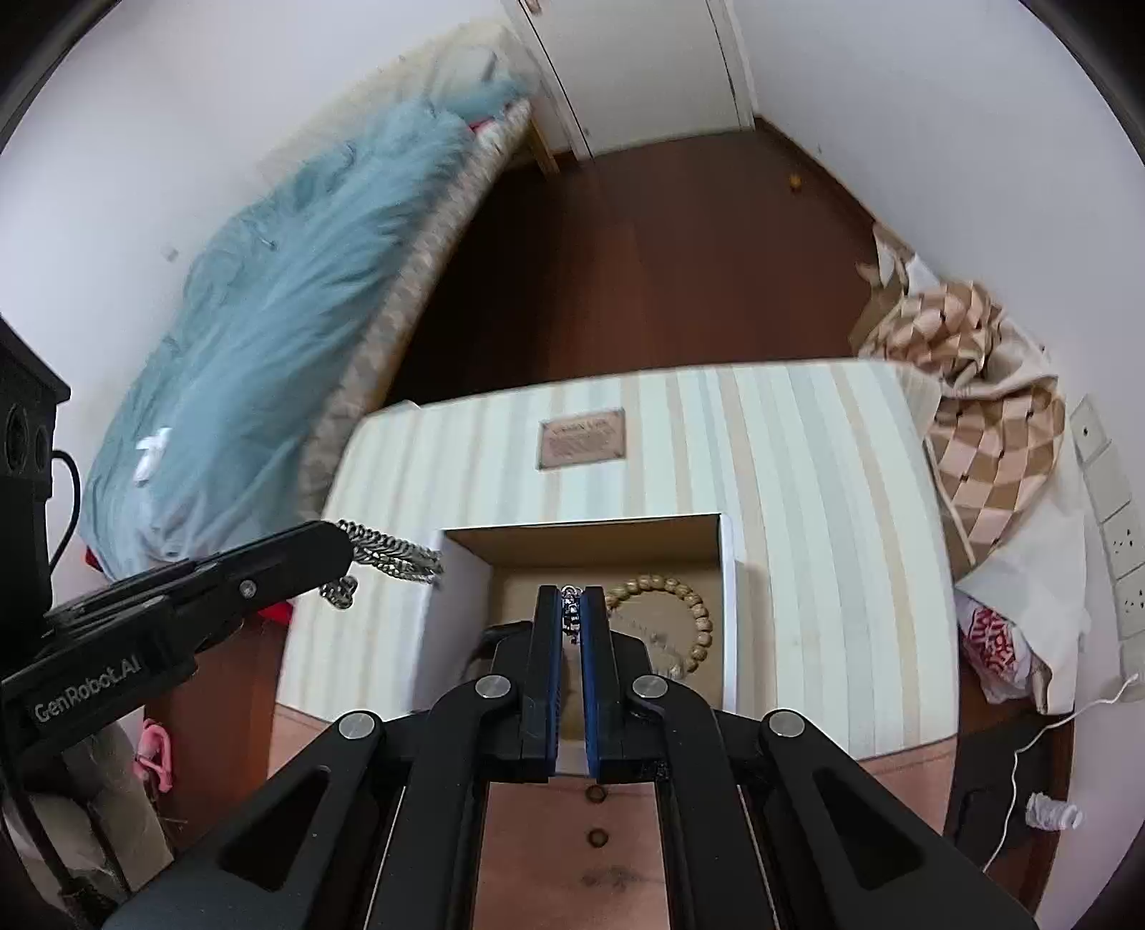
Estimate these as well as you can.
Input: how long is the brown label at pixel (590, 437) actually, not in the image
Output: 7.1 cm.
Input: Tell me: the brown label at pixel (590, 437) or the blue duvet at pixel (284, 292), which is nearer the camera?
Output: The brown label.
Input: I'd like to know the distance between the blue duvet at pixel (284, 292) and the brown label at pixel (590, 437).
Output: 55.0 cm.
